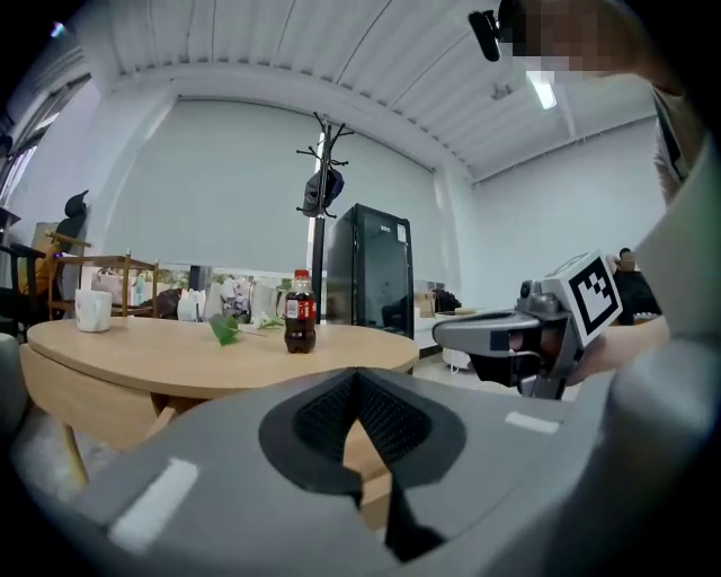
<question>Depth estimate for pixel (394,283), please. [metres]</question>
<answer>Roughly 0.899m from the viewpoint.</answer>
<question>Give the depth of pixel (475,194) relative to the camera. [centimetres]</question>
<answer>Approximately 259.8cm.</answer>
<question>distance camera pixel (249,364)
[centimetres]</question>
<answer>It's 21.5cm away.</answer>
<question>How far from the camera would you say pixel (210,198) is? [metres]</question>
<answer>I'd say 0.959m.</answer>
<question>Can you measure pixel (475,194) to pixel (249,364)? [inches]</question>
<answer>Roughly 151.4in.</answer>
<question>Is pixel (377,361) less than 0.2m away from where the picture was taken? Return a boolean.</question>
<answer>false</answer>
